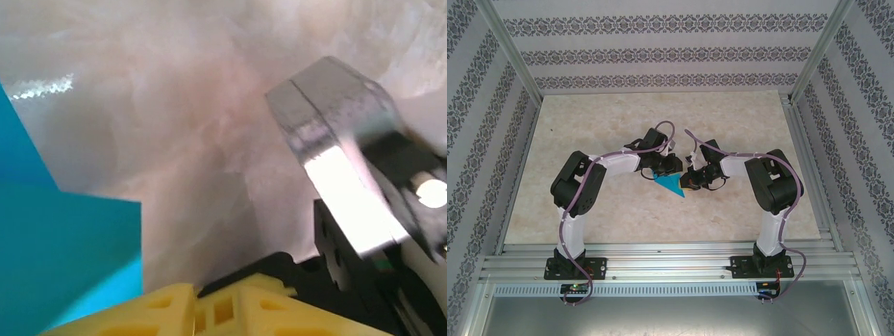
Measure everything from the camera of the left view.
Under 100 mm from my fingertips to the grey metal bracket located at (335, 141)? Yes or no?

yes

